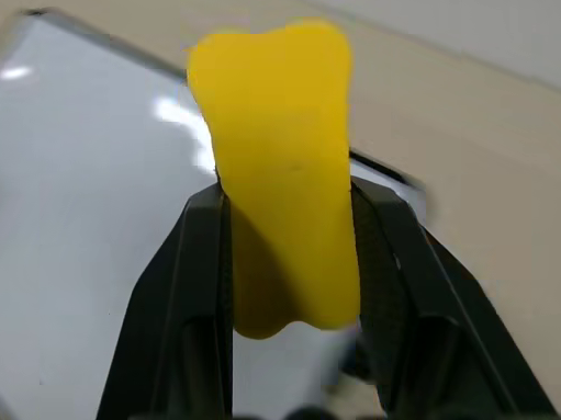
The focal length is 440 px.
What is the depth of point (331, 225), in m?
0.09
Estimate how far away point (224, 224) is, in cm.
8.2
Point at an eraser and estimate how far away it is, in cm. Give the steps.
Location: (283, 169)
Edge pixels: (265, 33), (301, 321)
Apparent size = sqrt((301 - 265)**2 + (321 - 33)**2) = 290 px
True size ~ 6.3 cm
Distance from the camera = focal length * true size / apparent size = 440 * 6.3 / 290 = 9.6 cm
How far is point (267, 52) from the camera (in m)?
0.10
